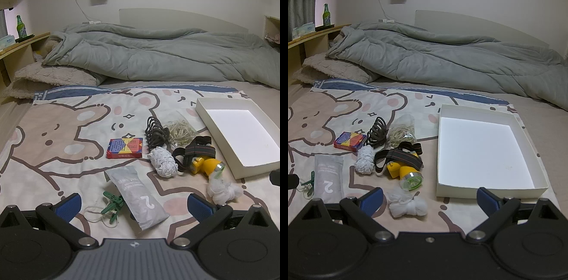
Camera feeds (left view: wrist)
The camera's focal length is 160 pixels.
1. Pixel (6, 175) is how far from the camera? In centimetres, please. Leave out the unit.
31.1
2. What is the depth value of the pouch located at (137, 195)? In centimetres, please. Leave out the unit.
27.1
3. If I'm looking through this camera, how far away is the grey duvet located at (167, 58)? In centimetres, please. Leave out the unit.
74.8
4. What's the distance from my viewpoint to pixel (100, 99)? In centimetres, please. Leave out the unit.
59.4
